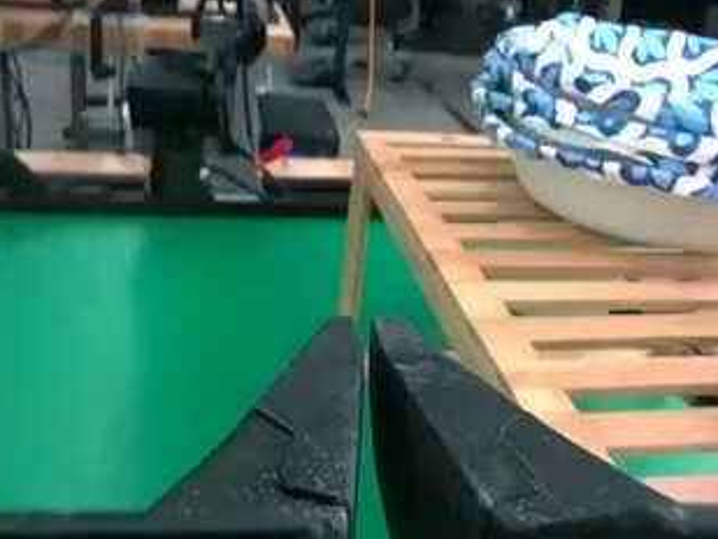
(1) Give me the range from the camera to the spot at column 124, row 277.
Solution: I'd say 0.615m.
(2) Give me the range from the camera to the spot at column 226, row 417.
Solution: I'd say 0.467m.
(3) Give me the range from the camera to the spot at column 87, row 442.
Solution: I'd say 0.432m.
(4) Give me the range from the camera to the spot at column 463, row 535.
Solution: I'd say 0.064m.
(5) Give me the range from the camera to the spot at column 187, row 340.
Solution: I'd say 0.537m.
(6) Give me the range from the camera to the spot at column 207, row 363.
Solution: I'd say 0.516m.
